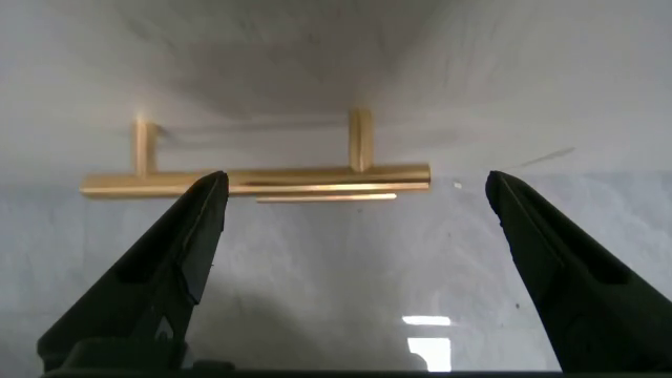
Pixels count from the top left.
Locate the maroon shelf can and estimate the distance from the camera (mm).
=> There isn't a maroon shelf can in this view.
